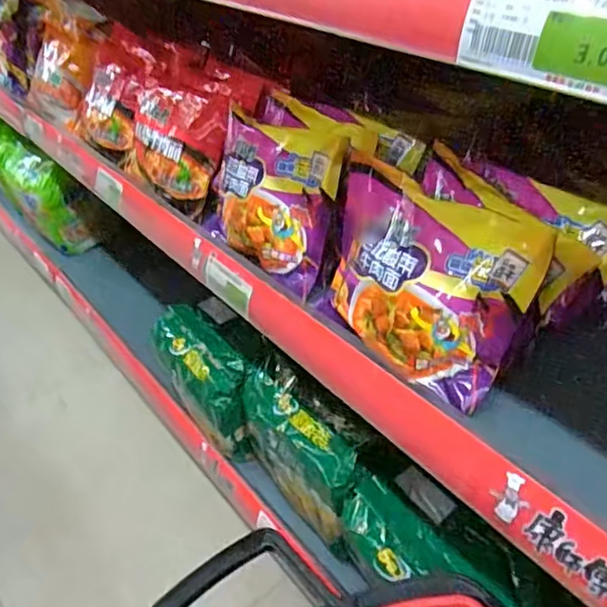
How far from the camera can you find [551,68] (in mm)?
241

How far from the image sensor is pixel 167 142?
0.64m

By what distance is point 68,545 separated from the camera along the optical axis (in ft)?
3.18

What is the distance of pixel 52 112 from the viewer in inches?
33.93

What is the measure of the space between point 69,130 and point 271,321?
1.557ft

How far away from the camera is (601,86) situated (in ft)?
0.75

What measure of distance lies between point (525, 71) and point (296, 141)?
0.29 m

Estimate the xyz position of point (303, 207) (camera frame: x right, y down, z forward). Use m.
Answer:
(0.000, -0.087, 0.526)

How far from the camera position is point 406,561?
534 millimetres

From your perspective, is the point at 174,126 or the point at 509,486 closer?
the point at 509,486

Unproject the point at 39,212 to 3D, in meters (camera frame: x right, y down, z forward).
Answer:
(-0.487, -0.168, 1.078)

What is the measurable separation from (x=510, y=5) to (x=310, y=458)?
1.544 ft

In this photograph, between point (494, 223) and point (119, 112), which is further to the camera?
point (119, 112)

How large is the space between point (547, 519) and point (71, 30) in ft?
2.73

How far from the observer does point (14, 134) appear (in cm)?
106.0

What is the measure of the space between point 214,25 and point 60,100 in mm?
291

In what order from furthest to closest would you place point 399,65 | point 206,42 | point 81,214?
1. point 81,214
2. point 206,42
3. point 399,65

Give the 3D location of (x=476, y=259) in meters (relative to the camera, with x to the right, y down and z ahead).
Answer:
(0.118, -0.030, 0.401)

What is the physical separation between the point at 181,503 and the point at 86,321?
36.1 centimetres

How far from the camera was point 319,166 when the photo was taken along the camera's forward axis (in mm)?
510

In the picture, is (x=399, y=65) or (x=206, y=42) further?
(x=206, y=42)

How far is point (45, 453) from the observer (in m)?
1.00

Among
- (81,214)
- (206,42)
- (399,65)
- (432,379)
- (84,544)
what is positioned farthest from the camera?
(81,214)
